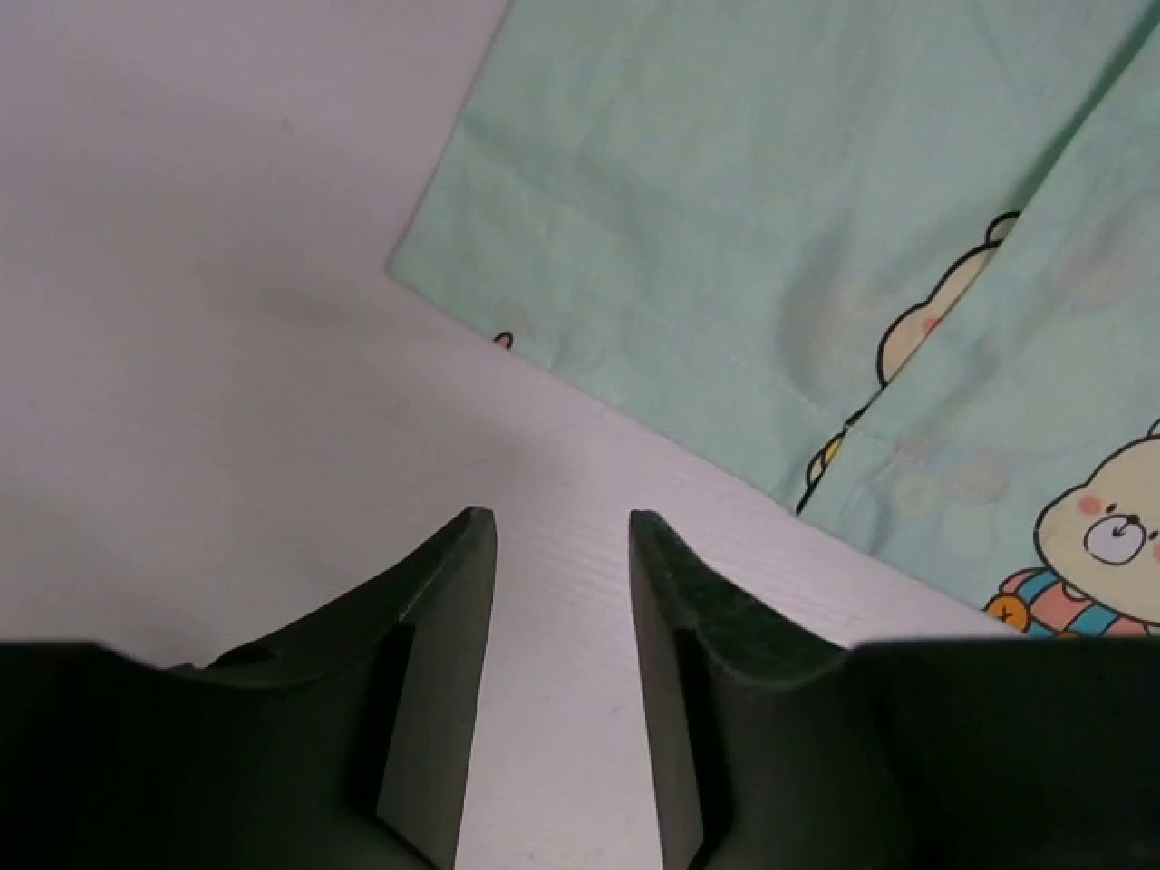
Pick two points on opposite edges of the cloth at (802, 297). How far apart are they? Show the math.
Actual size ≈ 16.3 cm
Edge pixels: (415, 289), (1047, 303)
Size in pixels = √((1047 - 415)² + (303 - 289)²) = 632 px
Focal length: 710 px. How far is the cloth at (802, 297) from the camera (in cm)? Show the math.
Distance from the camera = focal length × actual size / size in pixels = 710 × 16.3 / 632 = 18.3 cm
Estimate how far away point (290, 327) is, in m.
0.187
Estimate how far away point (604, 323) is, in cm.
18.5
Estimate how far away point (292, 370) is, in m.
0.191
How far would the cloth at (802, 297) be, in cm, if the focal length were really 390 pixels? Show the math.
Distance from the camera = focal length × actual size / size in pixels = 390 × 16.3 / 632 = 10.1 cm
